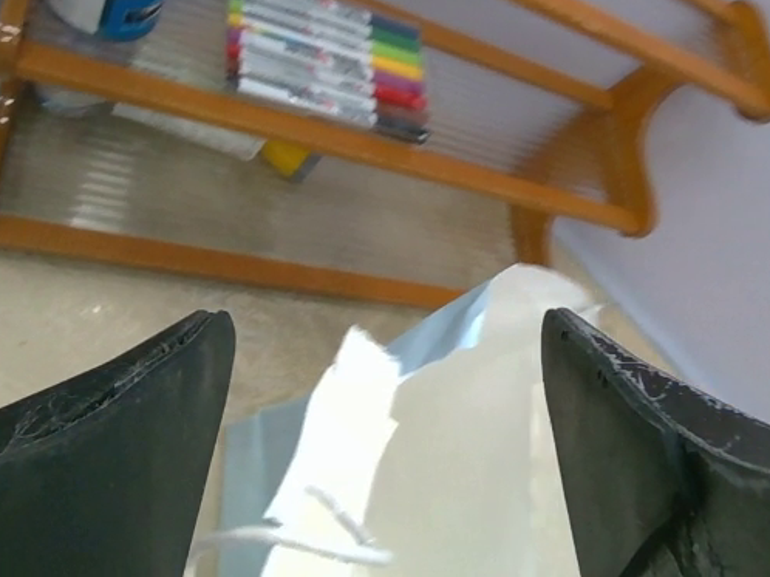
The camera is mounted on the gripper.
The lateral offset of the wooden rack seen at (531, 186) from the gripper fingertips is 9.4 centimetres right.
The along-axis distance from the fingertips to the wooden rack seen at (531, 186) works out to 27.8 centimetres.
